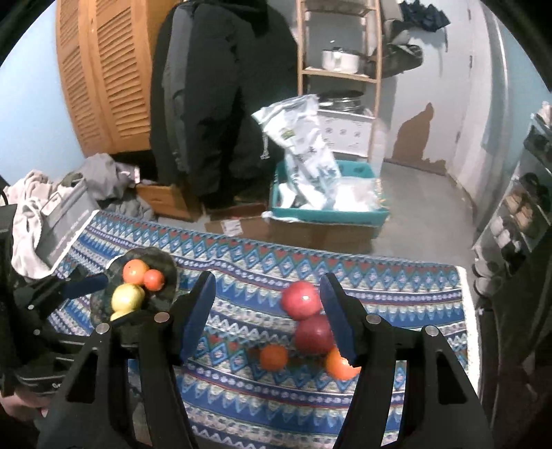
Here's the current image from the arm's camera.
> When you look at this picture and think about how far things are from the camera, which would you say is nearer, the plate located at (162, 262) or the red apple located at (299, 299)?
A. the red apple
B. the plate
A.
> what is distance of point (253, 343) to the camera
A. 32.5 cm
B. 57.6 cm
C. 102.0 cm
A.
> Need depth of point (239, 132) from the camera.
A. 66.3 cm
B. 42.8 cm
A.
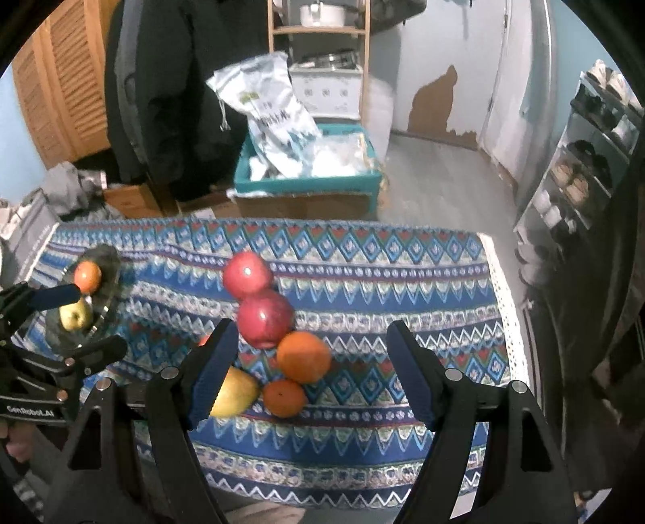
> When you look at this picture and think about how far things are from the camera, which would you say is nearer, the teal box located at (306, 184) or point (202, 372)?
A. the teal box located at (306, 184)
B. point (202, 372)
B.
> what is distance of point (372, 168) to the camera
A. 27.8 cm
B. 52.7 cm
B.
> Need depth of point (225, 450) from the camera.
A. 4.6 cm
B. 20.9 cm
C. 44.5 cm
D. 9.8 cm
B.
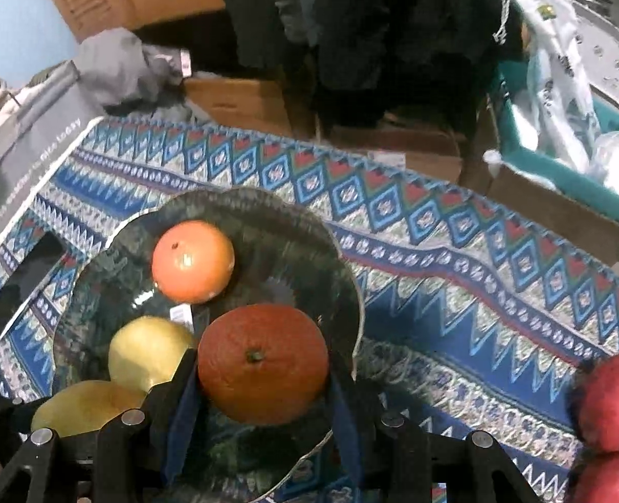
> When you look at this picture and think about how far things are from the camera, which would you say is nearer, point (383, 456) or the patterned counter located at (480, 267)?
A. the patterned counter located at (480, 267)
B. point (383, 456)
B.
> what is distance of point (80, 255) to the camera
A. 29.9 cm
B. 45.9 cm
A.
> Need depth of point (215, 381) from the camera.
A. 6.0 cm
B. 2.7 cm
C. 9.1 cm
D. 4.0 cm
C.
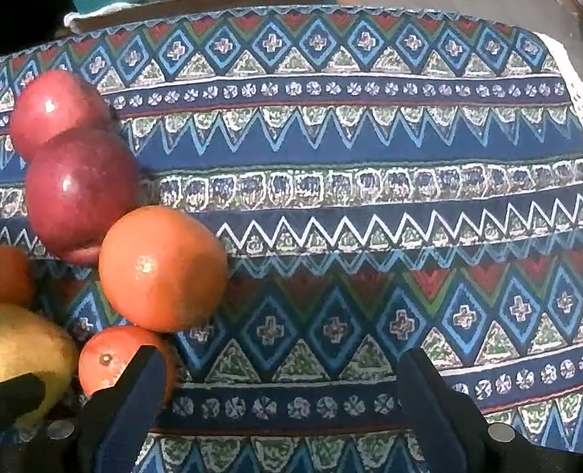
> When you look at this picture and think about how far things are from the camera, which would you say is nearer, point (149, 367) or point (290, 395)?
A. point (290, 395)
B. point (149, 367)
B.
> what is distance of point (238, 168) to the camera
A. 12.3 cm
B. 24.1 cm
C. 6.2 cm
D. 47.4 cm
B.
> Need depth of point (253, 195) from the camera.
A. 23.4 cm
B. 35.4 cm
C. 53.5 cm
A.
